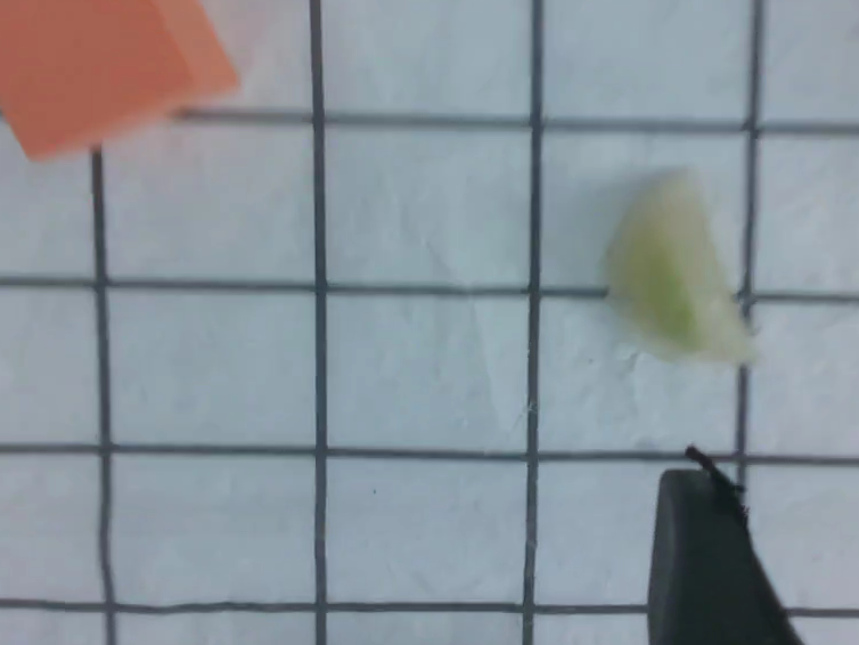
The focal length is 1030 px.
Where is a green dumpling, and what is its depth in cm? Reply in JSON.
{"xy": [672, 276], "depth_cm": 23.3}
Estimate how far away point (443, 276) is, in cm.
23.1
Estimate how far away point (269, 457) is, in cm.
23.4
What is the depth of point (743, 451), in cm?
24.0
